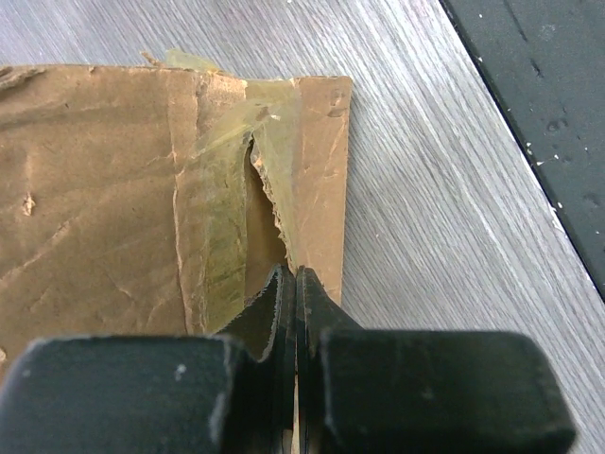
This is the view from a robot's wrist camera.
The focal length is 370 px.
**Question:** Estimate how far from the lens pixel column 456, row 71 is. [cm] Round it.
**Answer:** Somewhere near 17 cm.

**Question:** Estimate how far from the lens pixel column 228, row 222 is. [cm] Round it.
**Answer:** 13 cm, roughly.

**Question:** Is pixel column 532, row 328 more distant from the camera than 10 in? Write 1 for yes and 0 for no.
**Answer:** 0

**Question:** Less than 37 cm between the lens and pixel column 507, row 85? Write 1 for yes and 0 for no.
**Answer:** 1

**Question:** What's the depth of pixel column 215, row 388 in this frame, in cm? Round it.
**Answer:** Somewhere near 3 cm.

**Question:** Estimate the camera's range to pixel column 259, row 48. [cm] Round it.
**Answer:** I'd estimate 21 cm.

